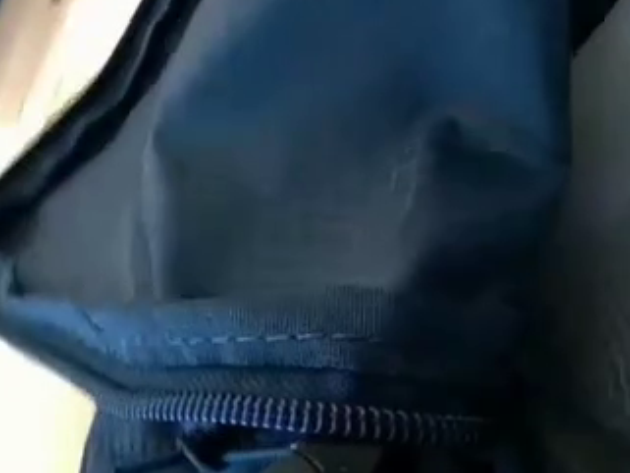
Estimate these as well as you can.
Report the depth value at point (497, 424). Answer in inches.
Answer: 3.3 inches.
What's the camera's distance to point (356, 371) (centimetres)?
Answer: 9.2 centimetres.
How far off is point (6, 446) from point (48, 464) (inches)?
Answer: 0.9 inches.
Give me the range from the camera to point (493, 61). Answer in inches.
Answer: 5.2 inches.
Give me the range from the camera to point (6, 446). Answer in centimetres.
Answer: 22.4 centimetres.
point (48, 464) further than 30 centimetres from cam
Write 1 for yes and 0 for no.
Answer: 0
